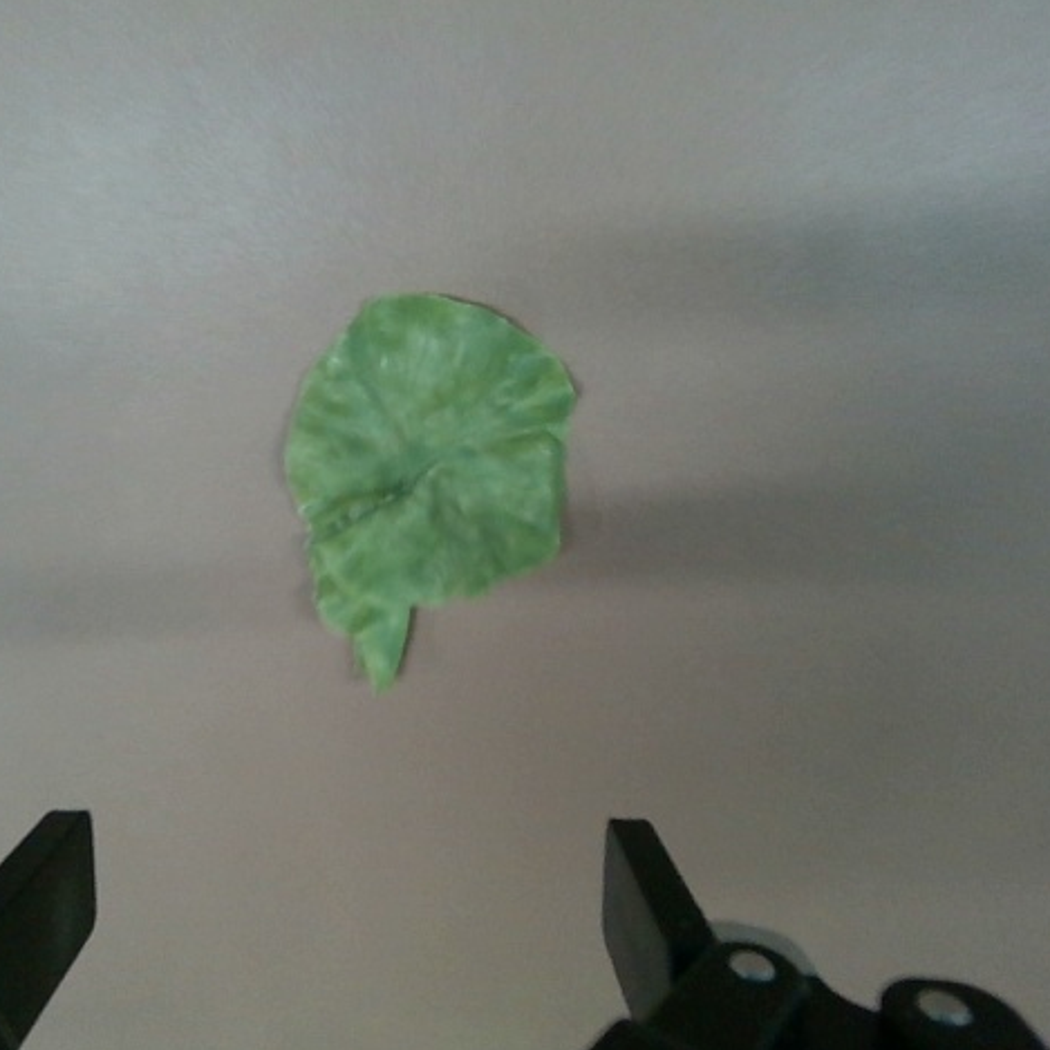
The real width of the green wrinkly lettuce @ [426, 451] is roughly 115 mm.
